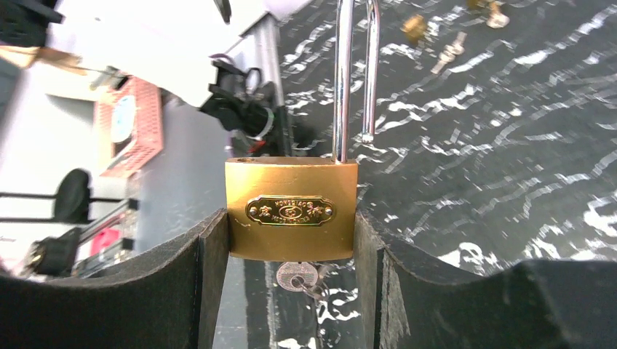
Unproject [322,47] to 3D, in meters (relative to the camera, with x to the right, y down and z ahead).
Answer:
(0.025, -0.241, 0.584)

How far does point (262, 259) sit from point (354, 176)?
5.5 cm

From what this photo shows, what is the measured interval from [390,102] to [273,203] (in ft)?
1.20

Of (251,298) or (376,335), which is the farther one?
(251,298)

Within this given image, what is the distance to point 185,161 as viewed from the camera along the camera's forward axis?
74.9 cm

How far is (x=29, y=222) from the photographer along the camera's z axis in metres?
1.69

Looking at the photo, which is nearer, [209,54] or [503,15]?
[503,15]

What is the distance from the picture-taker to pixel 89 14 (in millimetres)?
380

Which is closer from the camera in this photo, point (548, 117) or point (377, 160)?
point (548, 117)

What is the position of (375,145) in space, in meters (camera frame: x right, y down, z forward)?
(0.094, -0.045, 0.446)

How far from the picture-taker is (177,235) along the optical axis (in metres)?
0.67

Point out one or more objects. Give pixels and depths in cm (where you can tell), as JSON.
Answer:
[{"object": "small silver key", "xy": [297, 276]}, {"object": "brass padlock", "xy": [291, 211], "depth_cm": 13.6}]

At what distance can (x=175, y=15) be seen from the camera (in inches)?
27.73

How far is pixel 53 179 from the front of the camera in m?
2.01

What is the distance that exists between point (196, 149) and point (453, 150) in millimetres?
570

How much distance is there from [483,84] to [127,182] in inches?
36.10

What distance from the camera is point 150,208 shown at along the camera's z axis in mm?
780

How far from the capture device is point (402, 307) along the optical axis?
0.07 metres
